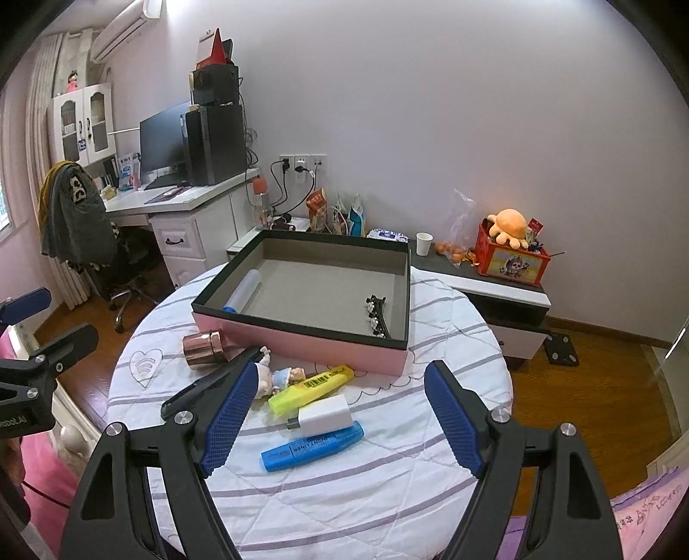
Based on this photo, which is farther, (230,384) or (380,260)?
(380,260)

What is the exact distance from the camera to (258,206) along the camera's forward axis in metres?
1.190

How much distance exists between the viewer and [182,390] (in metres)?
0.254

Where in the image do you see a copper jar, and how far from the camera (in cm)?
(203, 349), 28.5 cm

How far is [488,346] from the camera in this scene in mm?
327

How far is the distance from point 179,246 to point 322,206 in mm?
693

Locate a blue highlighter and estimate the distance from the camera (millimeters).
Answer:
[312,448], 219 millimeters

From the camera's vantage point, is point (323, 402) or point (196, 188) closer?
point (323, 402)

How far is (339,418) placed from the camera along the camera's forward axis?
22.8cm

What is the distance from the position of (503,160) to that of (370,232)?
739mm

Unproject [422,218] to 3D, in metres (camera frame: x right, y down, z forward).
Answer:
(0.391, -0.364, 1.178)

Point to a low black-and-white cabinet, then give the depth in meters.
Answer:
[495,293], 0.931 meters

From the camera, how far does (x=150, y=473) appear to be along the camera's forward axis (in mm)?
178

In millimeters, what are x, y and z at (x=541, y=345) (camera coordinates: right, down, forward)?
(1158, 289, 1182)

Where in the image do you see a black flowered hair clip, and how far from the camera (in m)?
(377,317), 0.361 m

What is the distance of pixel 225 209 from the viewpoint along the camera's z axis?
3.496ft

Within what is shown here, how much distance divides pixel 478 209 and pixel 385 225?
46.1cm

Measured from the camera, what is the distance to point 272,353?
325 millimetres

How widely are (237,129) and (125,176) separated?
1212mm

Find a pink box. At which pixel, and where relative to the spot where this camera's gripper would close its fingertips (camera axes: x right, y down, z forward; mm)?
(302, 340), offset (-44, 15, 168)

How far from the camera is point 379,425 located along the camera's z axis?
0.815 ft

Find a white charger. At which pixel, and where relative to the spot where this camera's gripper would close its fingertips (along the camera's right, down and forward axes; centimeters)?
[323, 416], offset (-1.6, 7.5, 9.8)

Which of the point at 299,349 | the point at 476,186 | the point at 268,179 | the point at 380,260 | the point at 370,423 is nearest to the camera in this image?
the point at 370,423
